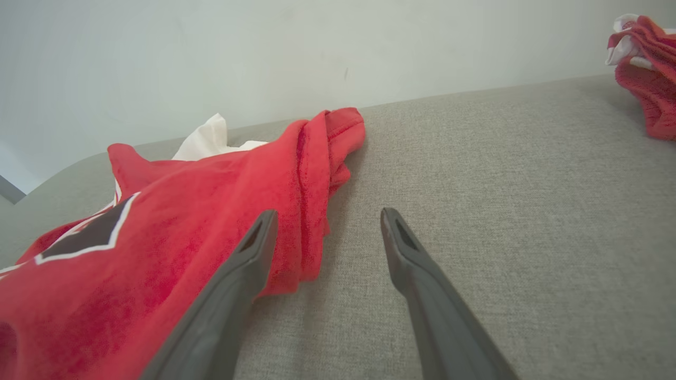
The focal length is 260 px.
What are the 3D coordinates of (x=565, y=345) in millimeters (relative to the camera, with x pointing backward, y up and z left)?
(-101, -57, -93)

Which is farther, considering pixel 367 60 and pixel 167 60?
pixel 167 60

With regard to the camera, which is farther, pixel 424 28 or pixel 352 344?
pixel 424 28

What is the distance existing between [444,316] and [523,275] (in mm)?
87

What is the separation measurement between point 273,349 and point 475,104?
283mm

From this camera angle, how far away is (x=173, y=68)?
476 mm

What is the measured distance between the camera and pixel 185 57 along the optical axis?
1.506ft

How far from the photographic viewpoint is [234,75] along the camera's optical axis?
46.7 cm

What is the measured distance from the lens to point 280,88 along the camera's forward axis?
0.47 m

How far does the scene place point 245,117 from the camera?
52.1 cm

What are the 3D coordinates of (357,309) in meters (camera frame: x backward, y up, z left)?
(-0.133, -0.052, -0.010)

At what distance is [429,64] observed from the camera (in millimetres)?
402

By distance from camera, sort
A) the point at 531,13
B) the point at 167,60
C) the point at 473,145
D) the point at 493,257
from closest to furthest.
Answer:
the point at 493,257 < the point at 473,145 < the point at 531,13 < the point at 167,60

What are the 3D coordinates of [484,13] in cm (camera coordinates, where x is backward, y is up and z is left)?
(-34.7, 27.4, -20.3)

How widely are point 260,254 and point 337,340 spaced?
0.225 ft

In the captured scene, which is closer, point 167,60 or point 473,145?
point 473,145

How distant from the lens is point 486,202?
0.16 m

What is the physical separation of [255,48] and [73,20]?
14.59 inches

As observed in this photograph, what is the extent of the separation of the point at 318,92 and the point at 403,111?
0.23 m

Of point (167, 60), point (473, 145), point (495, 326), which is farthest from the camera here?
point (167, 60)

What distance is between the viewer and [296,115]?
49.9cm

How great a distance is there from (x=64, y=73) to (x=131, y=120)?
0.16m

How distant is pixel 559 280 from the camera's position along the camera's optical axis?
11.8cm
